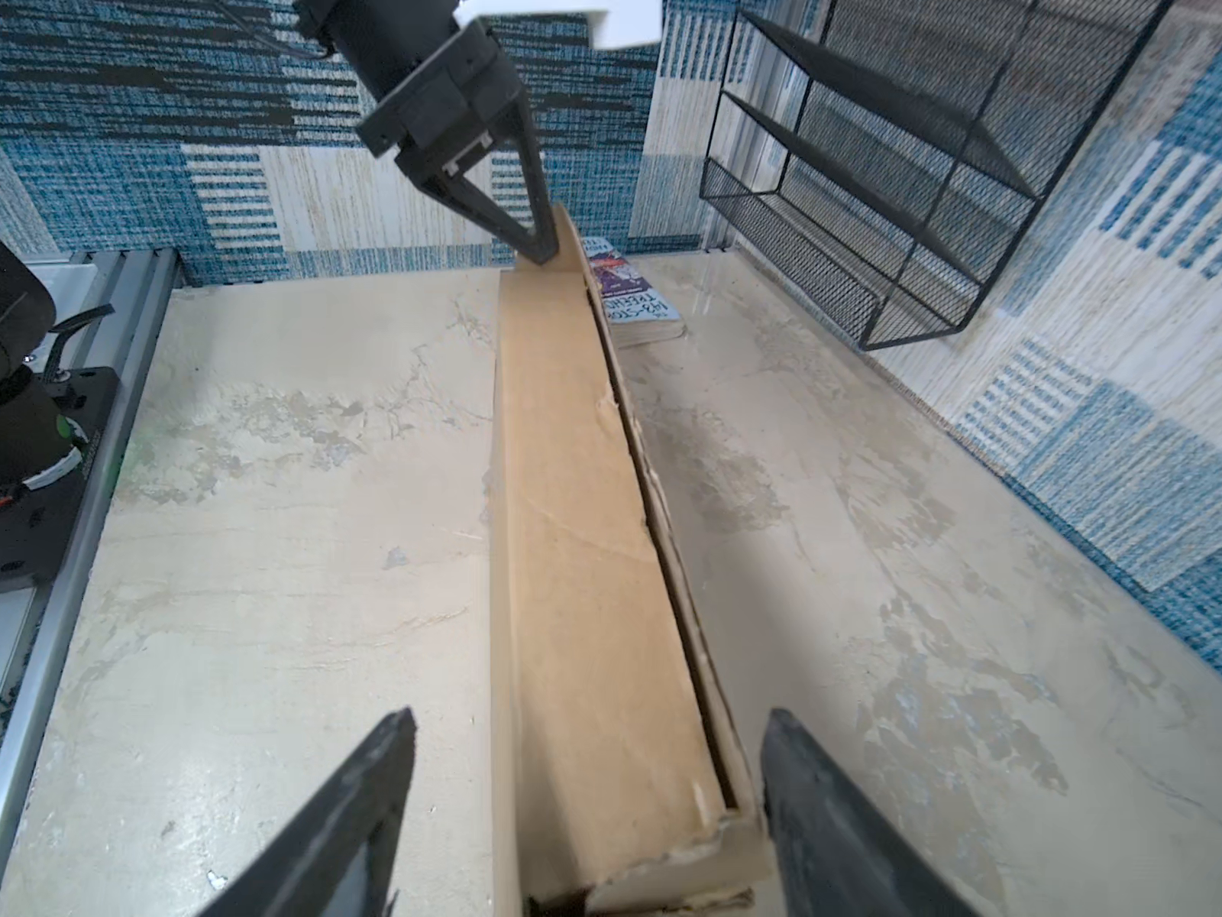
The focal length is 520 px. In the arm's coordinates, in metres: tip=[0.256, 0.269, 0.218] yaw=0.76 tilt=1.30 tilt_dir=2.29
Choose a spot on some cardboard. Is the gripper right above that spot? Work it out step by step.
Cardboard: pixel (628, 823)
Spot straight below the gripper: (561, 803)
Error right in the image ≈ 0.014 m
Error up in the image ≈ -0.004 m
Image right, in the arm's axes = (cos(yaw), sin(yaw)) = (cos(0.76), sin(0.76)) = (0.725, 0.689)
Image up, in the arm's axes = (-sin(yaw), cos(yaw)) = (-0.689, 0.725)
Move = error right × image right + error up × image up = 0.014 × (0.725, 0.689) + (-0.004) × (-0.689, 0.725) = (0.013, 0.007) m
Target = tip + move = (0.256, 0.269) + (0.013, 0.007) = (0.269, 0.276) m
Length of the move = √(0.013² + 0.007²) = 0.015 m
Lined up (within 0.02 m)? 0.015 < 0.02, so yes
